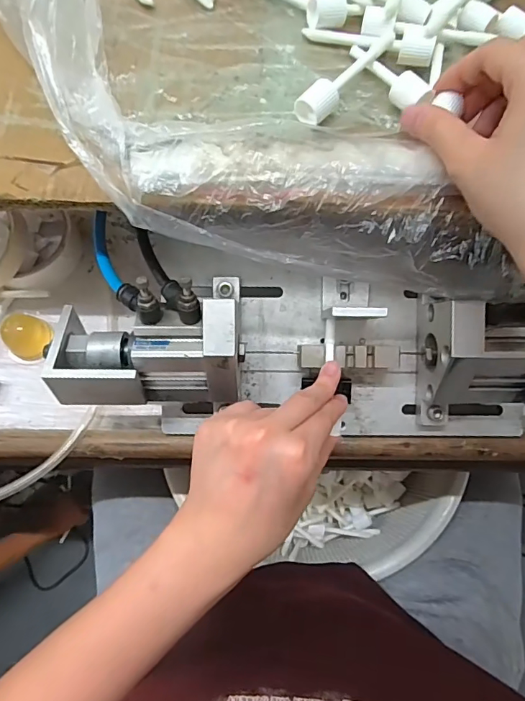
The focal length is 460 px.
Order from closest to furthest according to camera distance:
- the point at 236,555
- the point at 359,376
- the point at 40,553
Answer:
the point at 236,555 < the point at 359,376 < the point at 40,553

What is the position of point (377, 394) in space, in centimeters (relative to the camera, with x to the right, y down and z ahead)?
(9.0, 3.4, 36.1)

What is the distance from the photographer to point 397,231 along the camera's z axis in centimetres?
25.7

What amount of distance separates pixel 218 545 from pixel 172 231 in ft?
0.57

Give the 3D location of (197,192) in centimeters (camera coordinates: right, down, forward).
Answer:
(-3.6, -8.7, 25.5)

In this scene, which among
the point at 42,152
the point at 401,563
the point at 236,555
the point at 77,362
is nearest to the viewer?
the point at 236,555

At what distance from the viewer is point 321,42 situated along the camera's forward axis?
29.8 centimetres

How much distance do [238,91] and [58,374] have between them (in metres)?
0.21

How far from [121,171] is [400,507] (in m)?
0.52

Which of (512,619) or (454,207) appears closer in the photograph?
(454,207)

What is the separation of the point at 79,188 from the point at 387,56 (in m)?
0.21

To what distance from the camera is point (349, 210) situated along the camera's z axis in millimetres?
250

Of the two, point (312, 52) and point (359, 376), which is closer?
point (312, 52)

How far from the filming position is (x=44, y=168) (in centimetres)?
27.6

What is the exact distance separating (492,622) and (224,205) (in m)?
0.47

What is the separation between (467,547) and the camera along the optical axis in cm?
50.1

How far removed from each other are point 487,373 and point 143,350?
0.23 meters

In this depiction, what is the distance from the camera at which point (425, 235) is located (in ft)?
0.85

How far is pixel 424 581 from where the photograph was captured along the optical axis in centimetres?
48.1

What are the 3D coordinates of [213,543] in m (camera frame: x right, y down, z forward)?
(-0.027, 0.105, 0.251)

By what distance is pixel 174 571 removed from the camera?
25.3 cm

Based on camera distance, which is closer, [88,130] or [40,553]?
[88,130]

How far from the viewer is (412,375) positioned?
359 millimetres
